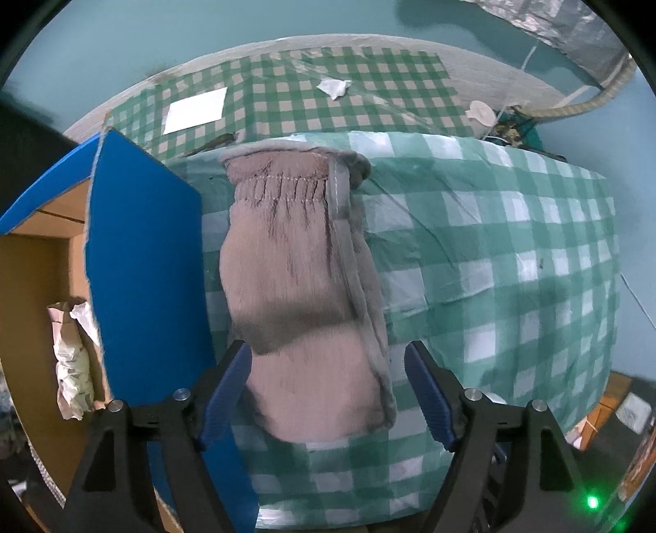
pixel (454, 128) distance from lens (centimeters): 52.2
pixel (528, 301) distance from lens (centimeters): 18.5
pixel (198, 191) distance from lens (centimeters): 16.9
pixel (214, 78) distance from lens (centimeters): 49.4
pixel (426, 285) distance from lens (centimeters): 18.1
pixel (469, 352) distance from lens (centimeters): 18.2
